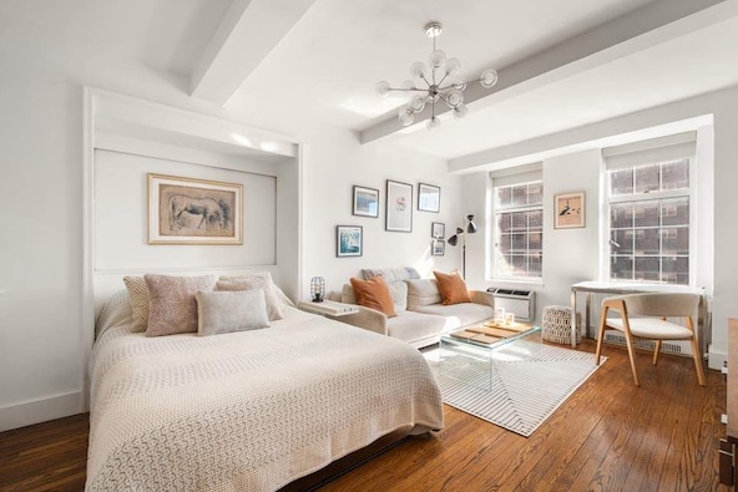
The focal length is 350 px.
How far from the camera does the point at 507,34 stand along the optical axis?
2.30 metres

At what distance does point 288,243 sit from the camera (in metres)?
3.74

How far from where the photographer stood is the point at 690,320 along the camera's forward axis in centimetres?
290

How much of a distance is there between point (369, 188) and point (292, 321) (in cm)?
214

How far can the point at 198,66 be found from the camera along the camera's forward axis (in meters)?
2.62

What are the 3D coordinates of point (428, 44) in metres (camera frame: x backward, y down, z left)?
(-2.42, -1.43, -0.42)

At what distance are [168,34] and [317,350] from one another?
2.31 meters

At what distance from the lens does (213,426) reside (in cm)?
134

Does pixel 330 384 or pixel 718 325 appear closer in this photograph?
pixel 330 384

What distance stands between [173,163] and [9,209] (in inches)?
47.2

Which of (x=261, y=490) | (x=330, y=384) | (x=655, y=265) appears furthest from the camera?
(x=655, y=265)

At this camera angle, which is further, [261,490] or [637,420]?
[637,420]

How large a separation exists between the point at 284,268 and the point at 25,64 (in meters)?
2.49

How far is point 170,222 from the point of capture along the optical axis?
3165 mm

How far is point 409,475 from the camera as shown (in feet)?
5.90

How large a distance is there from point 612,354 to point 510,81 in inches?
119

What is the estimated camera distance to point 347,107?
351 cm

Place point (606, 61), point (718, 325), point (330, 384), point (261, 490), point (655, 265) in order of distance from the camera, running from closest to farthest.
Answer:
point (261, 490), point (330, 384), point (606, 61), point (718, 325), point (655, 265)

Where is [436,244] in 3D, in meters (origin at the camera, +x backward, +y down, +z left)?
(-5.28, -0.02, -1.04)

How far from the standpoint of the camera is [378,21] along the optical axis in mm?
2173

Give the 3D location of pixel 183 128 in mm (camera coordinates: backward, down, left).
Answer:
(-2886, -982, 1548)

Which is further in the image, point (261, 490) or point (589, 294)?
point (589, 294)

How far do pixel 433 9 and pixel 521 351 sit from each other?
10.9 ft
